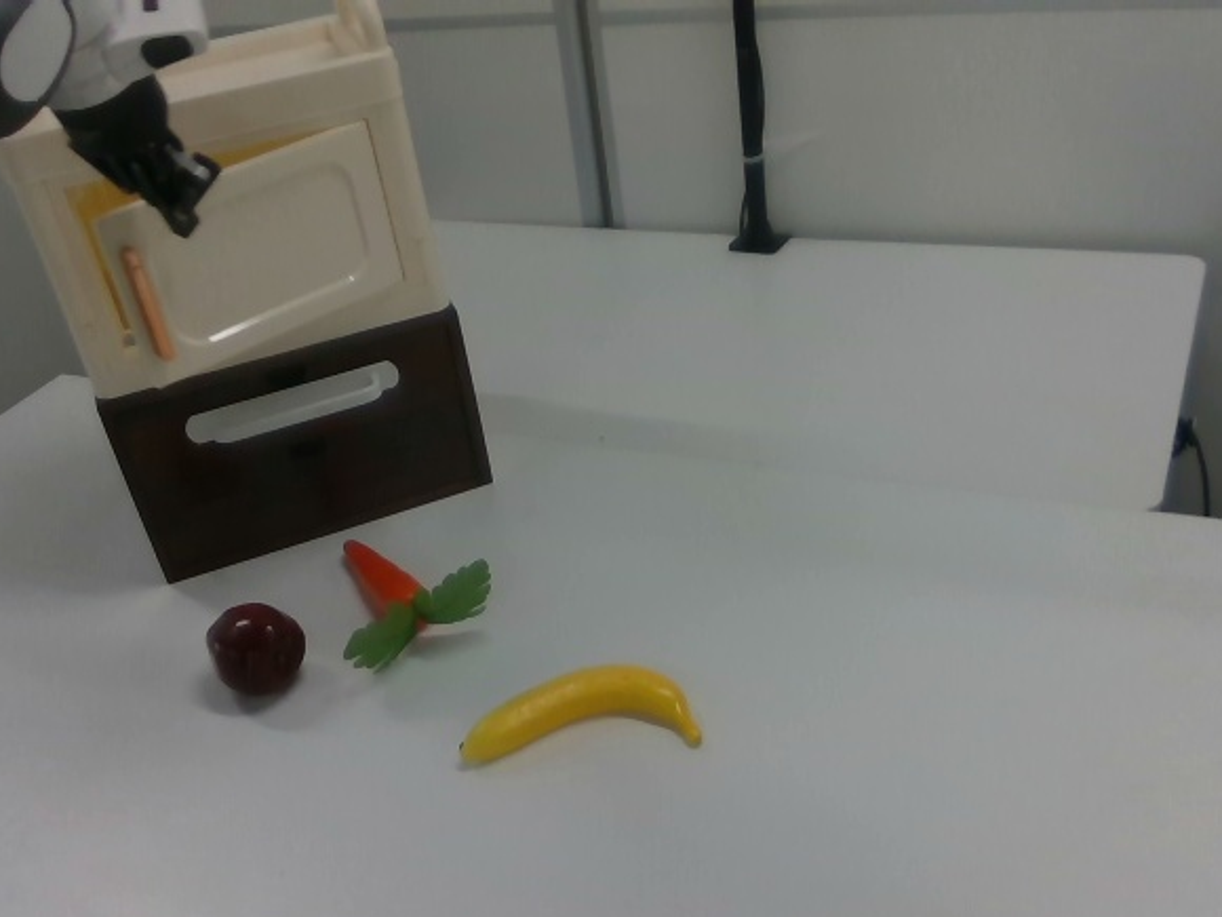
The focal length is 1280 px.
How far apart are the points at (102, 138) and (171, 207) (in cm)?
10.6
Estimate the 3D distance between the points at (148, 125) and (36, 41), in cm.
16.0
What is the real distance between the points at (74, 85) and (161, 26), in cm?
6.9
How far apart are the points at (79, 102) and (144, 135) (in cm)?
5.9
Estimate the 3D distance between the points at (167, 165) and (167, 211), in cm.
7.4
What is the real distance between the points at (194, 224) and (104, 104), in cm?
16.2
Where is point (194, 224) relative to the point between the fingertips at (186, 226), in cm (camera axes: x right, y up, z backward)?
1.1, -0.1, 1.3
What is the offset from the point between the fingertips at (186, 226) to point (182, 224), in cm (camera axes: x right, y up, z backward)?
0.3, -0.2, 1.8
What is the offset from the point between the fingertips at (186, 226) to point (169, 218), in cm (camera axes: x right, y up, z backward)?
-0.4, 0.1, 2.8
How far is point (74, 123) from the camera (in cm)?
88.9
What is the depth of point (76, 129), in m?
0.896
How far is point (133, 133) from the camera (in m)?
0.906
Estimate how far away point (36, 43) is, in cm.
75.1
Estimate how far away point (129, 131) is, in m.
0.902
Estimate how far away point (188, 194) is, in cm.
96.5
